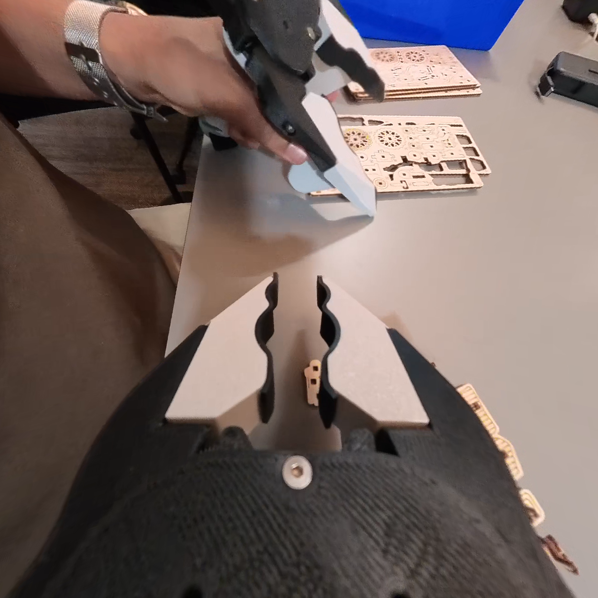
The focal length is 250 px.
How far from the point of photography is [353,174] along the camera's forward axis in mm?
180

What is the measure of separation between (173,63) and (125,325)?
166 mm

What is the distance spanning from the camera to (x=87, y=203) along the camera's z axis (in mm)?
186

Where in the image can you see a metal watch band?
(93, 64)

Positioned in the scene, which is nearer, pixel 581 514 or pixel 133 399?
pixel 133 399

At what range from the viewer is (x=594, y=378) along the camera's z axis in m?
0.171

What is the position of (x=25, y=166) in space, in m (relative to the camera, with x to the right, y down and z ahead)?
(-0.161, -0.078, 0.148)

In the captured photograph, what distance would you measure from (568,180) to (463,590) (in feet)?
1.210

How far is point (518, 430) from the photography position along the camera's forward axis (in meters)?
0.154

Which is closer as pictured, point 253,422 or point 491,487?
point 491,487

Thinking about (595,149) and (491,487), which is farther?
(595,149)

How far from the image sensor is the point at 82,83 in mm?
179

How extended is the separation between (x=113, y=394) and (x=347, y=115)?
32.0cm

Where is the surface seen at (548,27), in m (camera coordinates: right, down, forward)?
(0.404, -0.440, 0.407)

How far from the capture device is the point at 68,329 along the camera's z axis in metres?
0.132

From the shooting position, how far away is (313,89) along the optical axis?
0.729ft

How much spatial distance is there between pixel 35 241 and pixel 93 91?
0.415 ft

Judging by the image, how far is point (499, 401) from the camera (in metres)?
0.161
